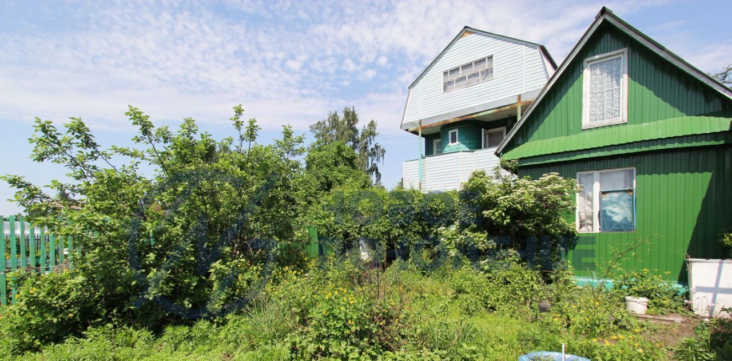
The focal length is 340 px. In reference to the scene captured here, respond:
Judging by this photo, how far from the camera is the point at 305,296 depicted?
4.96 m

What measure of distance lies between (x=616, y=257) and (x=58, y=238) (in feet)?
33.1

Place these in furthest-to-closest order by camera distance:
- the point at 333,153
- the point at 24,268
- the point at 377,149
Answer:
the point at 377,149 > the point at 333,153 > the point at 24,268

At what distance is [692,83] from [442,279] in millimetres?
6509

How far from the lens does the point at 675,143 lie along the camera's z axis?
661 centimetres

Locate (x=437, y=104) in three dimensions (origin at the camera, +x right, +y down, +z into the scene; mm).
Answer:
(3171, -3387, 15172)

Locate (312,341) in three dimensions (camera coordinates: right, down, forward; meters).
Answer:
(-0.68, 2.04, 4.32)

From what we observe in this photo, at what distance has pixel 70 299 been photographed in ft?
15.8

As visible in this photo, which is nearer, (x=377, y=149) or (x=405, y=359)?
(x=405, y=359)

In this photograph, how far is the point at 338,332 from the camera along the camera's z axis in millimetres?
4211

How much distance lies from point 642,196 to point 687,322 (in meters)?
2.53

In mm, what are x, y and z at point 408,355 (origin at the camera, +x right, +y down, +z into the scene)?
(505, 2103, 4094)

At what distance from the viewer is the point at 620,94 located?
25.0 feet

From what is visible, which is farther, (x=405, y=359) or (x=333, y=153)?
(x=333, y=153)

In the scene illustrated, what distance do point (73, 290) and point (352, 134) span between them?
22.1m

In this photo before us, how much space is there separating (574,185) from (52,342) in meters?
9.67

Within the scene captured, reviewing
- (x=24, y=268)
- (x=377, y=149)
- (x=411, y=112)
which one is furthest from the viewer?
(x=377, y=149)

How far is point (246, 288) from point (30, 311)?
2.77 metres

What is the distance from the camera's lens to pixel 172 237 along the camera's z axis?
5.40 meters

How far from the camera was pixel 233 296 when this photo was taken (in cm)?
583

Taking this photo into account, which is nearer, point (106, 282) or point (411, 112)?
point (106, 282)

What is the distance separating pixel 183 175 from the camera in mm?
5586

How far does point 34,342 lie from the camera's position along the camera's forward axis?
15.4ft
